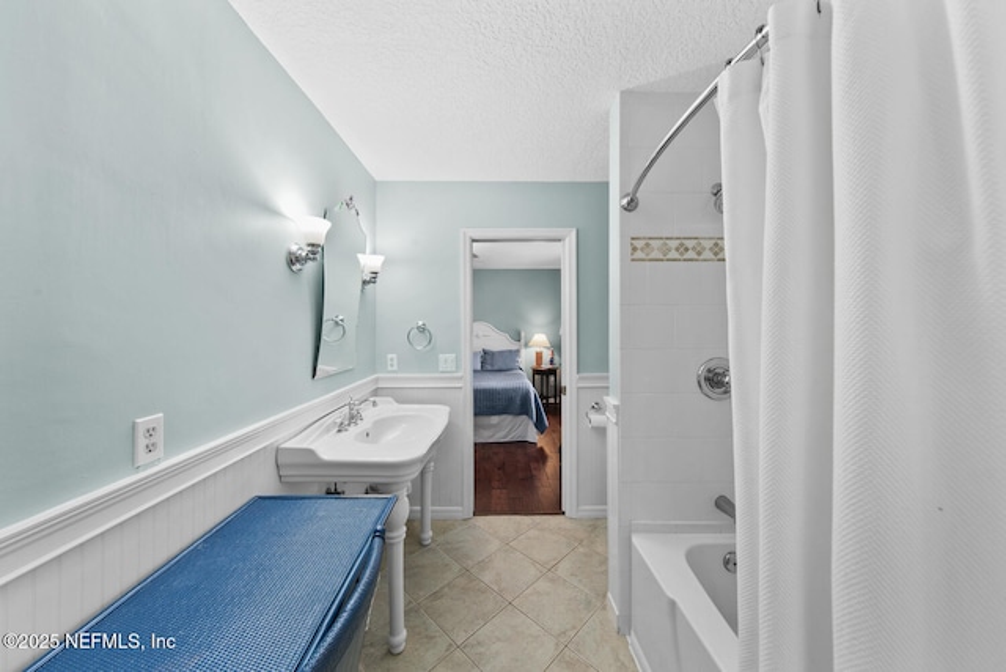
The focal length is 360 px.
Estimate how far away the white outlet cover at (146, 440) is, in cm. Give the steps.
Opposite edges: (147, 416), (148, 465)
True span ~ 11.9 cm
Apparent span = sqrt((148 - 147)**2 + (465 - 416)**2) = 49 px
Distance = focal length * true span / apparent span = 360 * 11.9 / 49 = 87.4 cm
